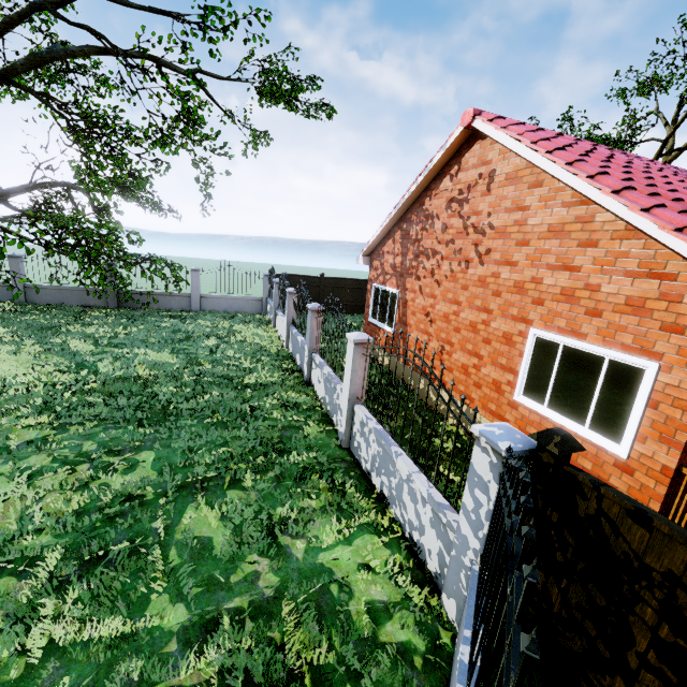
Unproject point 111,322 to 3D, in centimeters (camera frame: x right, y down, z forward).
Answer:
(-959, -86, 1417)

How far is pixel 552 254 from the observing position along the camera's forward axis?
583 cm

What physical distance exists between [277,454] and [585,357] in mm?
5403

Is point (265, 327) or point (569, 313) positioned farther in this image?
point (265, 327)

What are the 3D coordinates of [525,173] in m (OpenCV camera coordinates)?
(3.36, -3.14, 6.34)

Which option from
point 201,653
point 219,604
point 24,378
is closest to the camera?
point 201,653

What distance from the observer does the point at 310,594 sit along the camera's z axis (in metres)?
4.02

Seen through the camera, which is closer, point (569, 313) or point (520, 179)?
point (569, 313)

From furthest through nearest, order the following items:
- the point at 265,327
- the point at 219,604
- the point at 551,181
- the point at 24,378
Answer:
the point at 265,327 > the point at 24,378 > the point at 551,181 > the point at 219,604

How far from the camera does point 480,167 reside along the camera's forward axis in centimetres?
743

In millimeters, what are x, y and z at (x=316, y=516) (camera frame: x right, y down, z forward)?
(-397, 2516, 4984)

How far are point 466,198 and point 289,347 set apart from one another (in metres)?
7.84

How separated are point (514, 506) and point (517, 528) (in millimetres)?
347

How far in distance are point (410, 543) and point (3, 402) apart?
8.53 metres

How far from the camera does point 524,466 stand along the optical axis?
2.04m

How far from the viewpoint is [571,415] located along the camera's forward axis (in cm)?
554

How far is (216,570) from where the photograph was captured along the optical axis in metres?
4.17

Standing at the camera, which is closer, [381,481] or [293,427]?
[381,481]

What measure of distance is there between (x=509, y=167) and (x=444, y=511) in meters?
6.34

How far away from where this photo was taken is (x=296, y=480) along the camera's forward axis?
19.4 ft

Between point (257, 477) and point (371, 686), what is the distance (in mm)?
3336

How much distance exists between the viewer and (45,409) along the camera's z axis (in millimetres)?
7387

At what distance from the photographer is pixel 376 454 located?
231 inches
